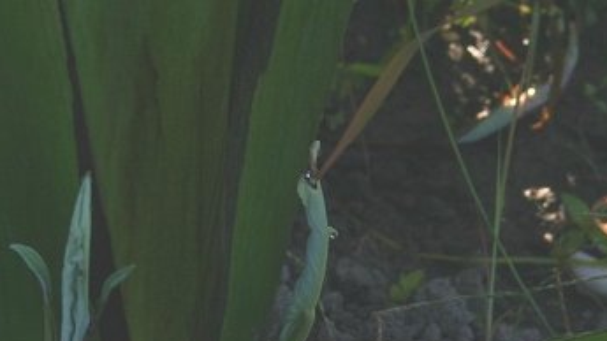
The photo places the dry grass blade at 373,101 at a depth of 1.23 meters.
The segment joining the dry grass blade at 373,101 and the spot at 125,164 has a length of 0.30 meters.
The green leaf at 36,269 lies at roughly 0.95 meters from the camera.
